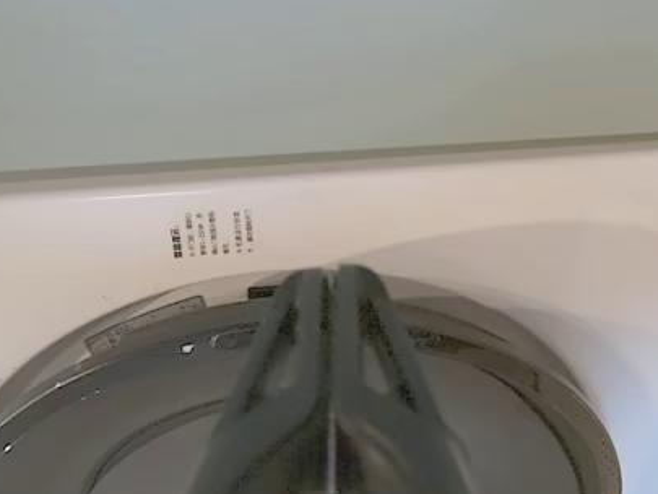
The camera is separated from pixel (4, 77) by 36.0 centimeters.
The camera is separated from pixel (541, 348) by 49.6 centimeters.
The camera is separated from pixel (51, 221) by 40.6 centimeters.
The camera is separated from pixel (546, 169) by 42.8 centimeters.
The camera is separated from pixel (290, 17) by 36.2 centimeters.
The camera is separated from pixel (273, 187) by 41.2 centimeters.
